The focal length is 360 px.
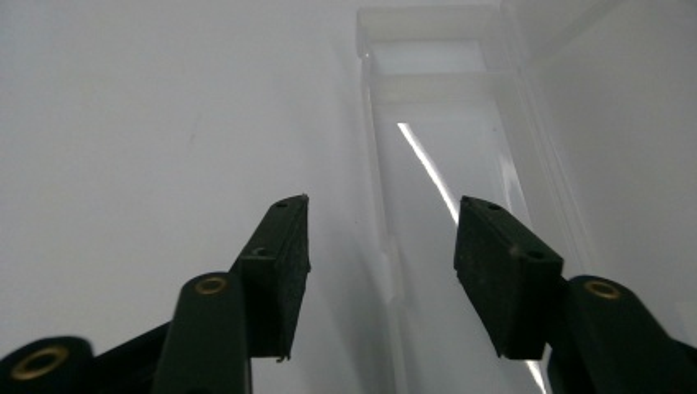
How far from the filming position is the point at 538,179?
0.166 metres

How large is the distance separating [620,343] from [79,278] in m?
0.172

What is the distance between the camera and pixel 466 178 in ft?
0.539

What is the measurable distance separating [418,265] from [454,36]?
0.131 meters

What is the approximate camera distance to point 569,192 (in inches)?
6.45

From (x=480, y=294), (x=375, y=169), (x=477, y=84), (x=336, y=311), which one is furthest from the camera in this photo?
(x=477, y=84)

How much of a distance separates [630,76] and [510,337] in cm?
19.2

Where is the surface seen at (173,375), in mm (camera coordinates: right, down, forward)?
(-23, 24, 48)

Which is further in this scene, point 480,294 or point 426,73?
point 426,73

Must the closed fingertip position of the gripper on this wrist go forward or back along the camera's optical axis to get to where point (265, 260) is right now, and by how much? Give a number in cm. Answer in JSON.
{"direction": "back", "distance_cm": 4.3}

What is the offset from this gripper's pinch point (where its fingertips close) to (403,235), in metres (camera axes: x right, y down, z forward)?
(0.015, 0.010, 0.040)

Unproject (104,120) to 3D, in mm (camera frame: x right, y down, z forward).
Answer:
(-116, -36, 169)

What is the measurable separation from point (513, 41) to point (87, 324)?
24.3 centimetres

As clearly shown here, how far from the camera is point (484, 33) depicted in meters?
0.200

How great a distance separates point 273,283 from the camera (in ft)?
0.231

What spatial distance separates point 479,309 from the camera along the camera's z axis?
0.089 m

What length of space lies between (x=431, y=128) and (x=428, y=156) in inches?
0.63

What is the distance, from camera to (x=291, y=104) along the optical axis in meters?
0.177

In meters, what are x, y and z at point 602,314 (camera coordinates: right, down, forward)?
(0.043, 0.020, 0.060)

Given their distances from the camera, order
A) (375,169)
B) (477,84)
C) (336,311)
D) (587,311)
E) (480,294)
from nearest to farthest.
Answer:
(587,311), (480,294), (336,311), (375,169), (477,84)

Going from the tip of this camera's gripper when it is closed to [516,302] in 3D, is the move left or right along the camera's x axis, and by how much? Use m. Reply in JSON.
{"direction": "right", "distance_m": 0.026}

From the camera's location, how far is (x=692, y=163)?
173 millimetres

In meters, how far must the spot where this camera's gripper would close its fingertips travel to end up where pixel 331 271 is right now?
0.044

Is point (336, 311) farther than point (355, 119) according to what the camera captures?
No

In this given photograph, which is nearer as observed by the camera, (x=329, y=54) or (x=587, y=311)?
(x=587, y=311)

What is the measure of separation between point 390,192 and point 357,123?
0.128ft

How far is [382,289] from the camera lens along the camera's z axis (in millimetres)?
144
